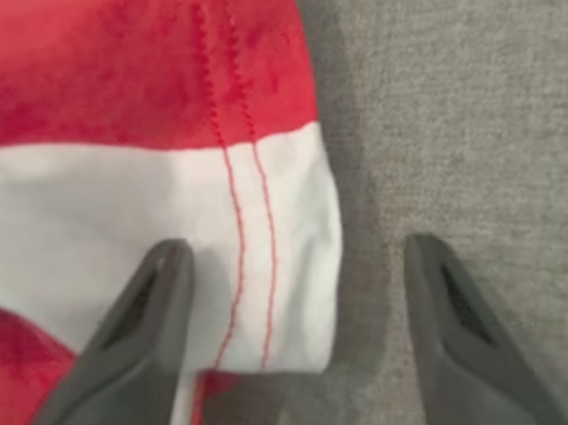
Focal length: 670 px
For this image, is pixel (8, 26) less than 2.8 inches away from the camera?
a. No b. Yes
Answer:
a.
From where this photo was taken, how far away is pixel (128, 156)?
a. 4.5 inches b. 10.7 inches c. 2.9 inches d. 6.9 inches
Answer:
a.
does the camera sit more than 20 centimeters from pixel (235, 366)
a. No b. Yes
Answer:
a.
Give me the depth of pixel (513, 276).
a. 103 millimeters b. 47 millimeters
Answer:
a.
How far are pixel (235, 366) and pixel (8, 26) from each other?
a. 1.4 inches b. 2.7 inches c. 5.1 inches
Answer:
b.
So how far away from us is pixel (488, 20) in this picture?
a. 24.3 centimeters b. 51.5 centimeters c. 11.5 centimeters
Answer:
c.
